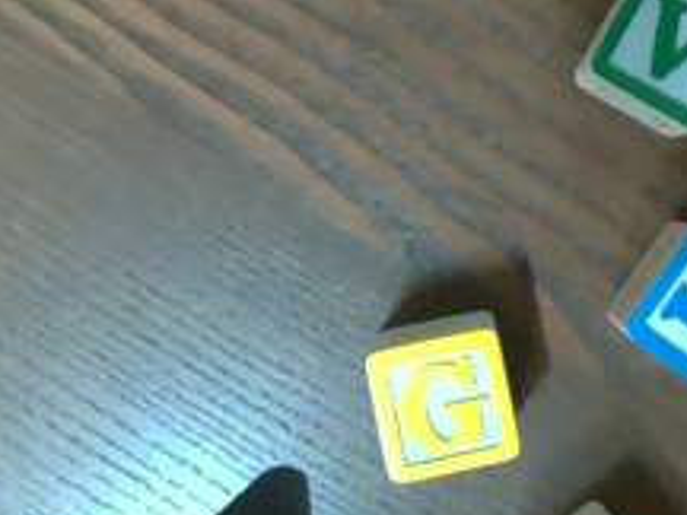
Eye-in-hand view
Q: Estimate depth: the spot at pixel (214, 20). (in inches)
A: 10.3 inches
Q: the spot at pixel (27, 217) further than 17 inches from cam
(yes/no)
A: no
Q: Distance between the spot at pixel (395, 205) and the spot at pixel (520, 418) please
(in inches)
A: 2.4 inches
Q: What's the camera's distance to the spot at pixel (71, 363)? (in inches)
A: 10.7 inches
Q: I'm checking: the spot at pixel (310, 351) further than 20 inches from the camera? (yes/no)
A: no
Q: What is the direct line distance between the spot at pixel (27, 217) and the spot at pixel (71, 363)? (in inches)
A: 1.5 inches
